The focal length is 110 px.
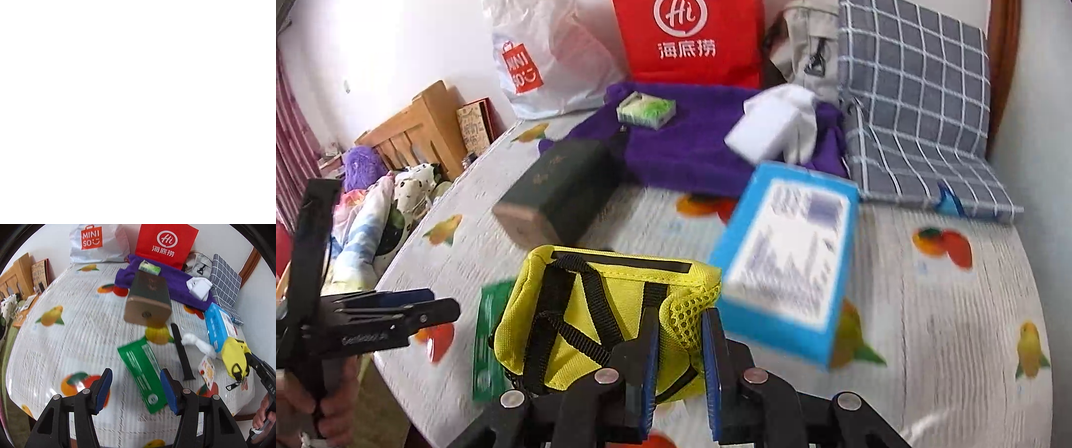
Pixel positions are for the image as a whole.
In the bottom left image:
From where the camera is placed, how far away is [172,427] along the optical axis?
0.439 ft

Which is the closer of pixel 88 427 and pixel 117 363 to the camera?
pixel 88 427

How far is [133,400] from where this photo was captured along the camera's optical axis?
14.8cm

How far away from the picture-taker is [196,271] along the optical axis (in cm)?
36.1

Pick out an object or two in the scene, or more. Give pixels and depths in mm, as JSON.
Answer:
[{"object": "black strap", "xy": [182, 353], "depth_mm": 197}, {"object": "fruit-print tablecloth", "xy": [69, 327], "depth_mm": 179}, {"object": "dark green box", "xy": [148, 296], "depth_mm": 167}, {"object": "green packet", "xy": [142, 372], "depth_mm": 167}]

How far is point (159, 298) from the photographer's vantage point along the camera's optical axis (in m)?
0.170

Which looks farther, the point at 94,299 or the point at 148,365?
the point at 94,299

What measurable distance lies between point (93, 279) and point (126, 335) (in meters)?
0.221

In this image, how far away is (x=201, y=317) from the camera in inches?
10.95

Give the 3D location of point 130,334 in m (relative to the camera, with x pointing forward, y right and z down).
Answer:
(0.199, -0.011, -0.016)

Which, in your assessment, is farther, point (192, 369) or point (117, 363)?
point (192, 369)

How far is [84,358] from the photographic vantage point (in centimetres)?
16.1

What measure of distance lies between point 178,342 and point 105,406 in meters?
0.183

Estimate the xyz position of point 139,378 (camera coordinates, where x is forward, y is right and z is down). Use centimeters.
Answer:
(16.2, 0.5, 5.6)

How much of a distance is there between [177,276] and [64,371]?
0.489m

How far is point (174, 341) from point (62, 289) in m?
0.334

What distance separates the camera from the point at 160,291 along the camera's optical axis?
181mm

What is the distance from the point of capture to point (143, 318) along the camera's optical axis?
0.194 m
